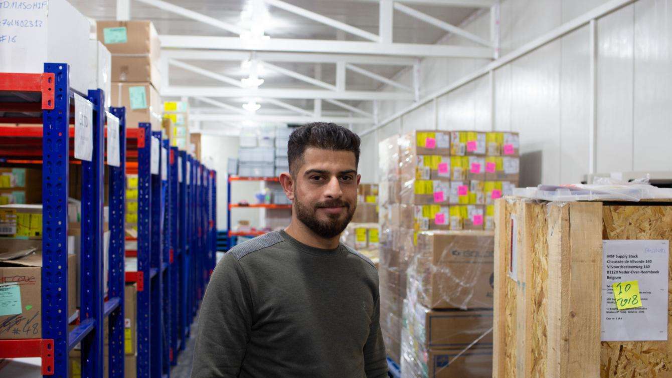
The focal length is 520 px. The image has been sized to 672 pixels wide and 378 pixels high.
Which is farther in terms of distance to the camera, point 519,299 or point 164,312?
point 164,312

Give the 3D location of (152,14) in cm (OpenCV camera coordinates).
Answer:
(-285, -272, 805)

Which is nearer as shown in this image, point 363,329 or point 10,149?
point 363,329

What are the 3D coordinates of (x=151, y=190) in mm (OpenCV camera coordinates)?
(-1529, 10, 4289)

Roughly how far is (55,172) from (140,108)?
2164 millimetres

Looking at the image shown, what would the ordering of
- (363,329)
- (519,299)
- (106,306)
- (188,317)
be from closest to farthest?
(363,329)
(519,299)
(106,306)
(188,317)

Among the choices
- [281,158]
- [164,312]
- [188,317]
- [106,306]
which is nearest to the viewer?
[106,306]

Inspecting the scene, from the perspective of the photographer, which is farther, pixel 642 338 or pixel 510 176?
pixel 510 176

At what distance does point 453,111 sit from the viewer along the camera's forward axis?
8.47 metres

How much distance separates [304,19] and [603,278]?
7.34 metres

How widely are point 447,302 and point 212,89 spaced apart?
733 cm

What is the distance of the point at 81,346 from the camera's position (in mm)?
2604

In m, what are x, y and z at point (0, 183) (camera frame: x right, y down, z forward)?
(-2.35, -0.04, 3.63)

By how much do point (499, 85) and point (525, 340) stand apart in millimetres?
5387

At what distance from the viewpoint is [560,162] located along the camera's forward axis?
5.46 metres

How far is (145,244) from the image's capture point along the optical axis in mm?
3875

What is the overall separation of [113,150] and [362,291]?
185cm

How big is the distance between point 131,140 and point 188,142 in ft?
8.80

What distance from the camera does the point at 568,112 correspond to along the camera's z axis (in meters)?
5.31

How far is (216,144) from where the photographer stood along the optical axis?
20.1 meters

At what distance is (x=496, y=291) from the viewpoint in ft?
8.20

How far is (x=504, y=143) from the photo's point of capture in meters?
5.57

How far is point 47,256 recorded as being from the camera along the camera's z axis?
2072mm
